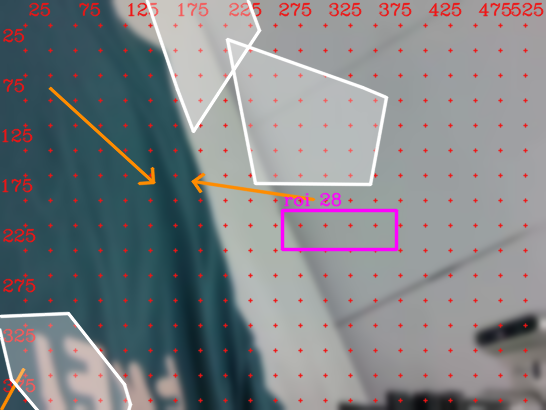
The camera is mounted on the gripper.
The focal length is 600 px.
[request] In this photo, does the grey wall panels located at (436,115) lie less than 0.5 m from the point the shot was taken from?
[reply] No.
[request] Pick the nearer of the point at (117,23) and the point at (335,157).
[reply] The point at (117,23).
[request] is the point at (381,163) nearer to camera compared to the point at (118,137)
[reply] No.
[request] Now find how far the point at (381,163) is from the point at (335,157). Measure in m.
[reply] 0.078 m.
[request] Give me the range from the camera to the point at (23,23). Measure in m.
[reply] 0.476 m.
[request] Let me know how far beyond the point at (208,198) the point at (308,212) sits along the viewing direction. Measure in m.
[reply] 0.343 m.
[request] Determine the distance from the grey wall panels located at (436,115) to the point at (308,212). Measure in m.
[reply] 0.254 m.
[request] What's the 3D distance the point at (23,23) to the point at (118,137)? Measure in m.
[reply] 0.116 m.
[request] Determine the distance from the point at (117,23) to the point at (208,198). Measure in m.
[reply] 0.222 m.
